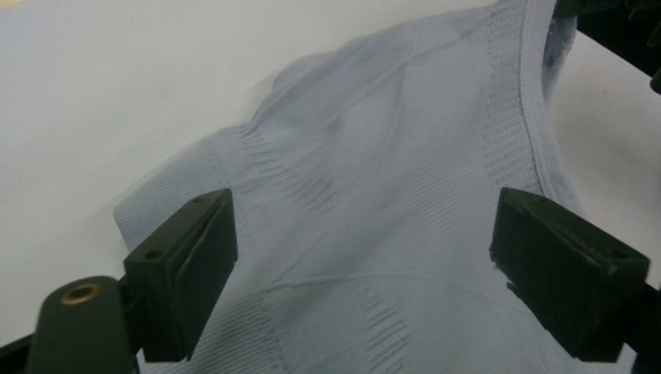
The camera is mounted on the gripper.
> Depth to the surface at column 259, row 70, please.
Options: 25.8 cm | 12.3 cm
25.8 cm
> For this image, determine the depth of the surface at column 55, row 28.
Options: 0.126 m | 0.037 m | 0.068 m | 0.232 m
0.232 m
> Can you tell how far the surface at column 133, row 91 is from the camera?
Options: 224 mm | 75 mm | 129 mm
224 mm
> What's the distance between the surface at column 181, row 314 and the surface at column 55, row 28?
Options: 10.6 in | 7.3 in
10.6 in
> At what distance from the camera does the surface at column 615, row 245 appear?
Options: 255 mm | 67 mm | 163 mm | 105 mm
67 mm
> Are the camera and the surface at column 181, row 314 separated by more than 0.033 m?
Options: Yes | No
Yes
